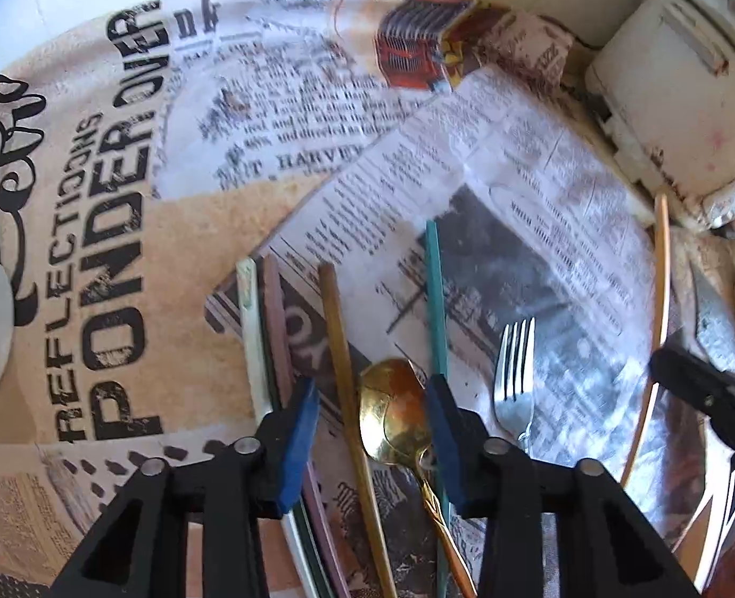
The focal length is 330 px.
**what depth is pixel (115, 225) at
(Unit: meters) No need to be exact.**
About 0.13 meters

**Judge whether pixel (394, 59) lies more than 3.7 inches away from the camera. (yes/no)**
Yes

